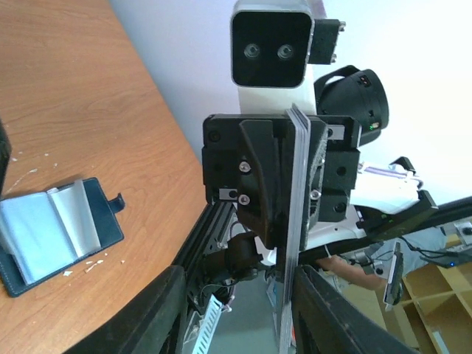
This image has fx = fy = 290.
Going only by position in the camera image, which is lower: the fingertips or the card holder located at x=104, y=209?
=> the fingertips
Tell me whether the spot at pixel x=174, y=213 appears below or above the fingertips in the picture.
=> above
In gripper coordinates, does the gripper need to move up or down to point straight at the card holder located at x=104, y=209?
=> down
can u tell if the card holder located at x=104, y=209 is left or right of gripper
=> left
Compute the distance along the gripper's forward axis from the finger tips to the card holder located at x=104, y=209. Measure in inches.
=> ~11.5 in
